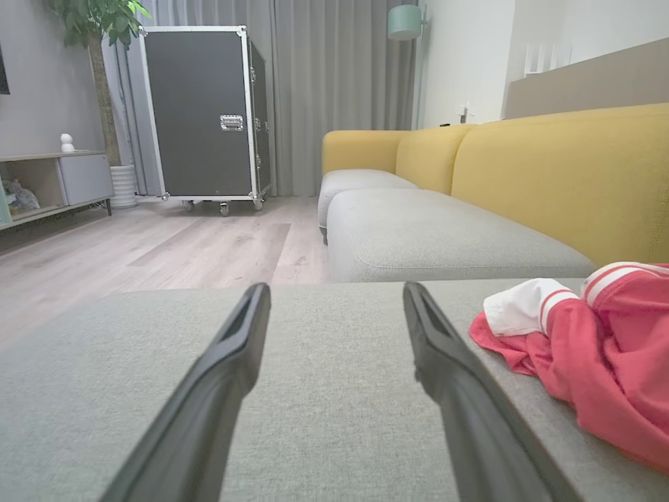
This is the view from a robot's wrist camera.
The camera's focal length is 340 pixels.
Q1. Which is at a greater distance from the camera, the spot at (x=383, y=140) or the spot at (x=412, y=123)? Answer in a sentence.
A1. Between the spot at (x=383, y=140) and the spot at (x=412, y=123), the more distant from the lens is the spot at (x=412, y=123).

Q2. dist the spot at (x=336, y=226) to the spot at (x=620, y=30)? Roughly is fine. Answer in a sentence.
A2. The distance separating the spot at (x=336, y=226) and the spot at (x=620, y=30) is roughly 5 feet.

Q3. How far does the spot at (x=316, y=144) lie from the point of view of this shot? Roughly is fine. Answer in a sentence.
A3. In camera coordinates, the spot at (x=316, y=144) has a depth of 12 feet.

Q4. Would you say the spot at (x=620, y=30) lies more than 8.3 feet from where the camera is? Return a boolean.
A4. false

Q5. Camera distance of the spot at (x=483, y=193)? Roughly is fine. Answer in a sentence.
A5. In camera coordinates, the spot at (x=483, y=193) has a depth of 5 feet.

